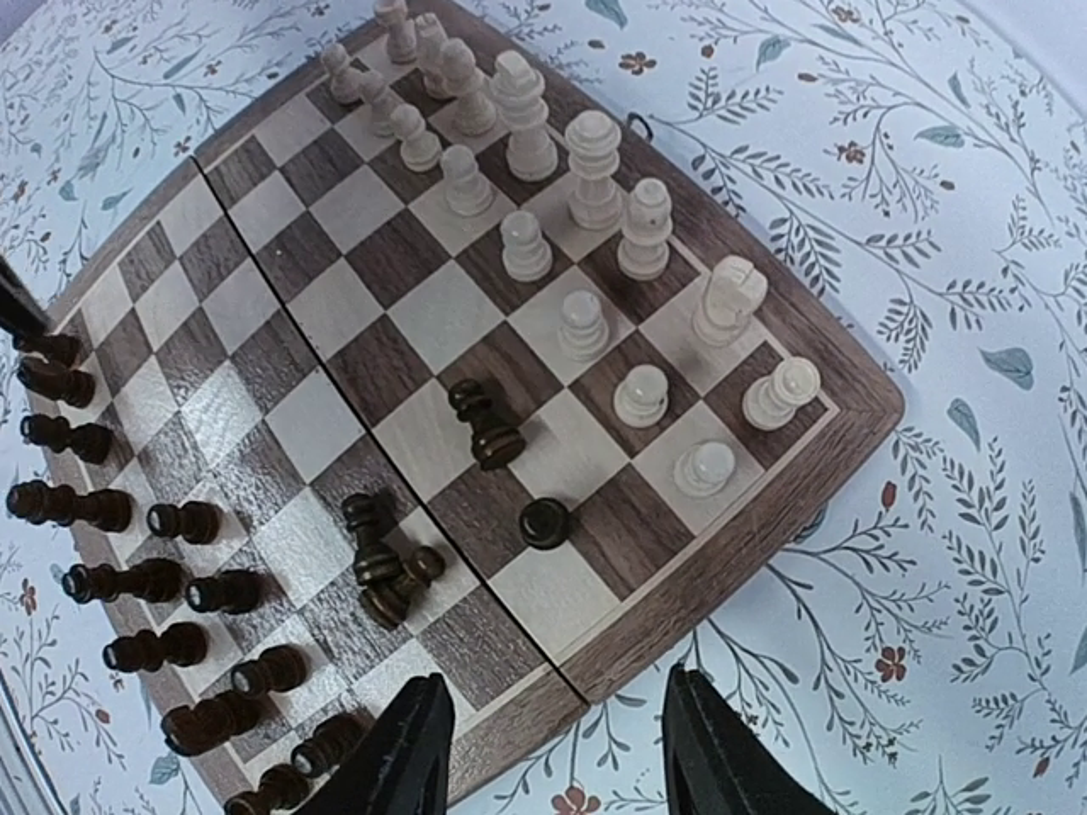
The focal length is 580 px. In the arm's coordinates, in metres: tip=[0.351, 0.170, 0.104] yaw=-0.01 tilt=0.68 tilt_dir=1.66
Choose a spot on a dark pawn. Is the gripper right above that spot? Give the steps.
Dark pawn: at (179, 646)
Spot straight below the gripper: (572, 635)
Offset right in the picture ≈ -0.135 m
Offset up in the picture ≈ -0.012 m
Picture right, in the arm's axes = (cos(yaw), sin(yaw)) = (cos(-0.01), sin(-0.01)) = (1.000, -0.010)
Picture up, in the arm's axes = (-sin(yaw), cos(yaw)) = (0.010, 1.000)
Move = offset right × picture right + offset up × picture up = -0.135 × (1.000, -0.010) + (-0.012) × (0.010, 1.000) = (-0.135, -0.011) m
New position = tip + move = (0.351, 0.170) + (-0.135, -0.011) = (0.216, 0.159) m
Distance to move = √((-0.135)² + (-0.011)²) = 0.135 m
Lined up (within 0.02 m)? 0.135 ≥ 0.02, so no
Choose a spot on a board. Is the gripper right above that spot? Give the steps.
Board: at (284, 313)
Spot straight below the gripper: (572, 635)
Offset right in the picture ≈ -0.101 m
Offset up in the picture ≈ 0.109 m
Picture right, in the arm's axes = (cos(yaw), sin(yaw)) = (cos(-0.01), sin(-0.01)) = (1.000, -0.010)
Picture up, in the arm's axes = (-sin(yaw), cos(yaw)) = (0.010, 1.000)
Move = offset right × picture right + offset up × picture up = -0.101 × (1.000, -0.010) + 0.109 × (0.010, 1.000) = (-0.100, 0.110) m
New position = tip + move = (0.351, 0.170) + (-0.100, 0.110) = (0.251, 0.280) m
Distance to move = √((-0.100)² + 0.110²) = 0.149 m
Lined up (within 0.02 m)? 0.149 ≥ 0.02, so no
